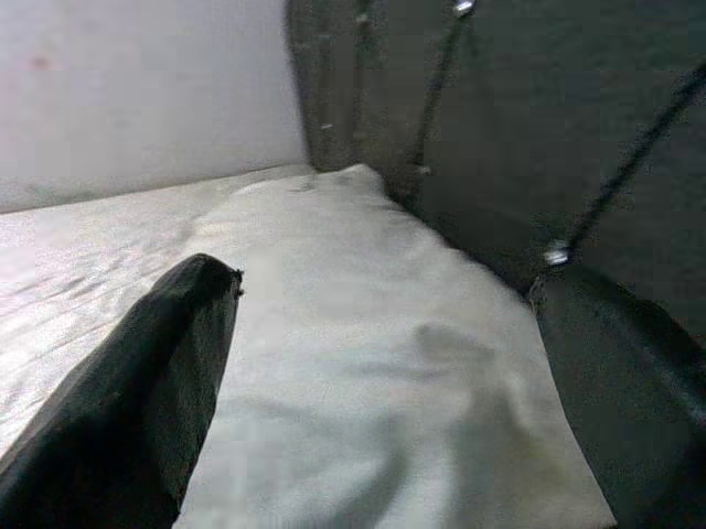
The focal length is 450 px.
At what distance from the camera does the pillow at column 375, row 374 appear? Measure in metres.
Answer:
0.259 m.
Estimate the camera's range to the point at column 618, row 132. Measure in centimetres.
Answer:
25.4 cm.
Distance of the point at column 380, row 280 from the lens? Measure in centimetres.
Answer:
32.3 cm.
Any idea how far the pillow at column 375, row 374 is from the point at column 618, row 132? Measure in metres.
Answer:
0.195 m.
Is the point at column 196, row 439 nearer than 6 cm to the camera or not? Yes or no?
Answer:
No.
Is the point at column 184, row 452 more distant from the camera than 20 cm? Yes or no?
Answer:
No.
